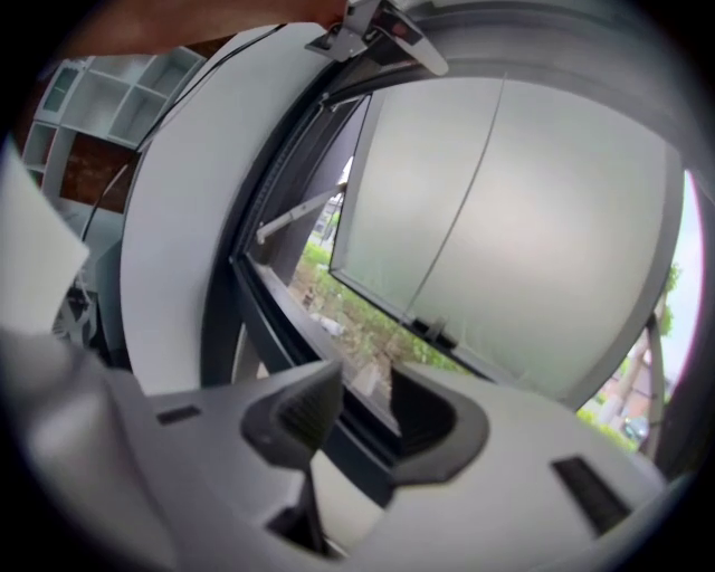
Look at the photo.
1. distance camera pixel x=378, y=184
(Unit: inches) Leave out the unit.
17.7
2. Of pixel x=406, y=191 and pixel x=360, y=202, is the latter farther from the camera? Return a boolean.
true
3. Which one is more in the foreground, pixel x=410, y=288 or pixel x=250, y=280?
pixel x=250, y=280
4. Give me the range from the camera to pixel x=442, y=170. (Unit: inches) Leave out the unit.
12.9
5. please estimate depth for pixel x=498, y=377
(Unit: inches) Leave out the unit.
10.9
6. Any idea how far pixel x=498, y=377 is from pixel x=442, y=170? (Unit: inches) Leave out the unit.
19.1
